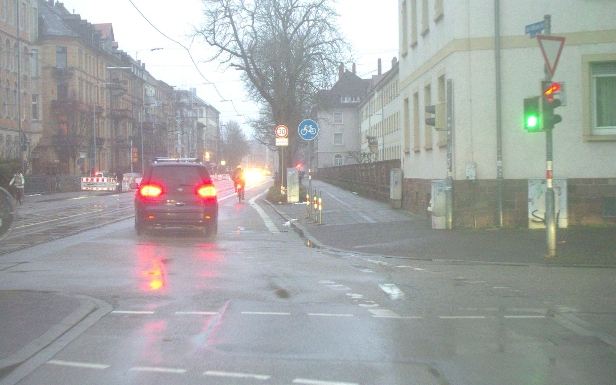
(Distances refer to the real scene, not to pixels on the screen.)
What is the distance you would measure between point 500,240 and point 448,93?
18.7 feet

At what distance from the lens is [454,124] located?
2644 centimetres

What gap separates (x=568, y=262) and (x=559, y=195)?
116cm

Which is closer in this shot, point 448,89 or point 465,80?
point 465,80

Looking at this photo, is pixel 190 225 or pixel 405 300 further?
pixel 190 225

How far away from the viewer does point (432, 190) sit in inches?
1179

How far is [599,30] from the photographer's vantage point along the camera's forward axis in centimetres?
2283

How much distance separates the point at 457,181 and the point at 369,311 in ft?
39.5

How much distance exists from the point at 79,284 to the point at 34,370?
6008 mm

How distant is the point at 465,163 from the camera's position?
23950 millimetres

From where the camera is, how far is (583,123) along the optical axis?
75.5 feet

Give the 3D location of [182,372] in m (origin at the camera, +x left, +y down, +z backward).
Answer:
(0.95, 1.42, -8.51)

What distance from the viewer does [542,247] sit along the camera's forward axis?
67.3ft

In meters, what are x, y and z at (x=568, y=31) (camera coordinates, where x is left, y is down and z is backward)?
(-5.52, -3.27, -23.05)

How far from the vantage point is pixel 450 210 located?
24.4m

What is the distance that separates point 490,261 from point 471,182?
4598 mm

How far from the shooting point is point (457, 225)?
943 inches

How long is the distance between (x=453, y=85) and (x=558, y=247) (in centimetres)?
849

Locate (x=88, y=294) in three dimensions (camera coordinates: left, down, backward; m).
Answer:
(2.57, 1.25, -13.01)

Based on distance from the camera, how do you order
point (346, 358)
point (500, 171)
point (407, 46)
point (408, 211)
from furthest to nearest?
point (407, 46), point (408, 211), point (500, 171), point (346, 358)

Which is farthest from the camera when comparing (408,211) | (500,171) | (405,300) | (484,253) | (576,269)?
(408,211)

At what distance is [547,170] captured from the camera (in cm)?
2325
